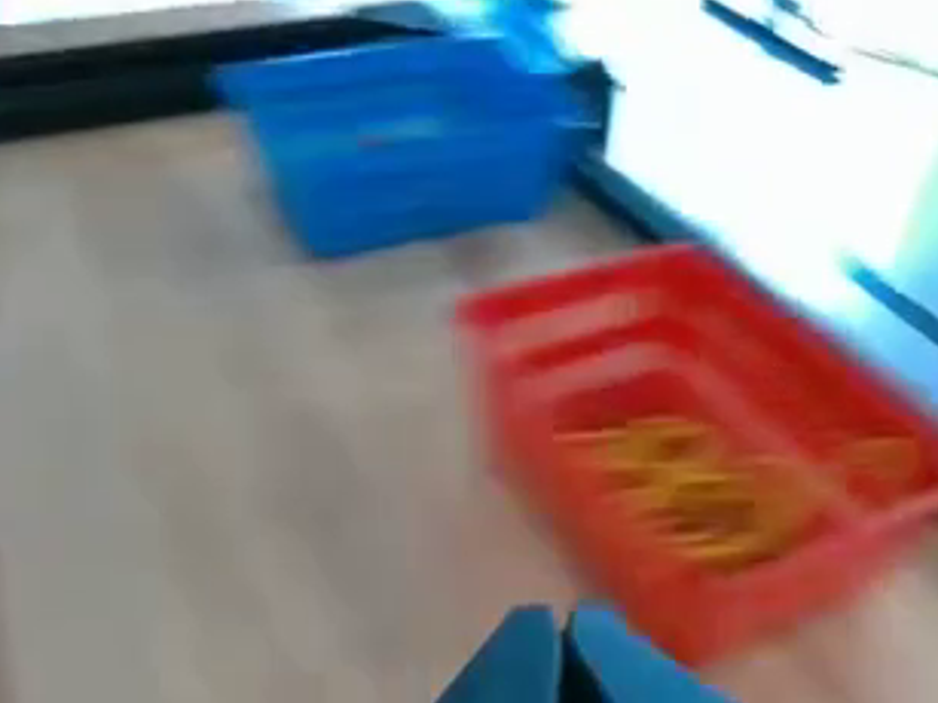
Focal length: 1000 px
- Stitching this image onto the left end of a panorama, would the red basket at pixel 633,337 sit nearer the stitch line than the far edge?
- Yes
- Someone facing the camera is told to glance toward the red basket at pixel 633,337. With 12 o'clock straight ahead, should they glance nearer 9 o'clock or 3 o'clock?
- 9 o'clock
